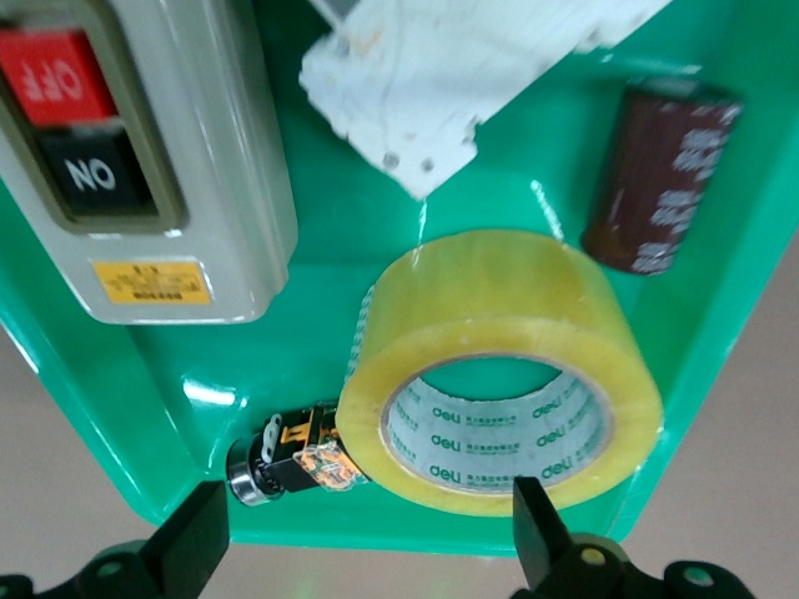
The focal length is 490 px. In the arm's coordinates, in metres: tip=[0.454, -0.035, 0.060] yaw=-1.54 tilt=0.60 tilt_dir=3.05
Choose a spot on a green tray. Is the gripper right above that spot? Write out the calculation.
Green tray: pixel (120, 381)
Where the gripper would land: (378, 445)
Offset right in the image ~ -0.122 m
Offset up in the image ~ -0.010 m (as if seen from straight overhead; perspective puts the point's pixel above the landing spot)
Image right, in the arm's axes = (cos(yaw), sin(yaw)) = (cos(-1.54), sin(-1.54)) = (0.031, -1.000)
Image up, in the arm's axes = (-sin(yaw), cos(yaw)) = (1.000, 0.031)
Move = offset right * image right + offset up * image up = -0.122 * (0.031, -1.000) + (-0.010) * (1.000, 0.031) = (-0.014, 0.122) m
Goal = tip + move = (0.454, -0.035) + (-0.014, 0.122) = (0.440, 0.087) m
Distance to move = sqrt((-0.014)**2 + 0.122**2) = 0.123 m
Lined up (within 0.02 m)? 0.123 >= 0.02, so no
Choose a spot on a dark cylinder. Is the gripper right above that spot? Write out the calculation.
Dark cylinder: pixel (676, 121)
Where the gripper would land: (378, 445)
Offset right in the image ~ 0.079 m
Offset up in the image ~ 0.110 m
Image right, in the arm's axes = (cos(yaw), sin(yaw)) = (cos(-1.54), sin(-1.54)) = (0.031, -1.000)
Image up, in the arm's axes = (-sin(yaw), cos(yaw)) = (1.000, 0.031)
Move = offset right * image right + offset up * image up = 0.079 * (0.031, -1.000) + 0.110 * (1.000, 0.031) = (0.112, -0.076) m
Goal = tip + move = (0.454, -0.035) + (0.112, -0.076) = (0.566, -0.111) m
Distance to move = sqrt(0.112**2 + (-0.076)**2) = 0.135 m
Lined up (within 0.02 m)? 0.135 >= 0.02, so no
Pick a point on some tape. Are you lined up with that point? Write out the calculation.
Tape: pixel (472, 296)
Where the gripper would land: (378, 445)
Offset right in the image ~ 0.031 m
Offset up in the image ~ 0.062 m
Image right, in the arm's axes = (cos(yaw), sin(yaw)) = (cos(-1.54), sin(-1.54)) = (0.031, -1.000)
Image up, in the arm's axes = (-sin(yaw), cos(yaw)) = (1.000, 0.031)
Move = offset right * image right + offset up * image up = 0.031 * (0.031, -1.000) + 0.062 * (1.000, 0.031) = (0.063, -0.029) m
Goal = tip + move = (0.454, -0.035) + (0.063, -0.029) = (0.517, -0.064) m
Distance to move = sqrt(0.063**2 + (-0.029)**2) = 0.069 m
Lined up (within 0.02 m)? 0.069 >= 0.02, so no
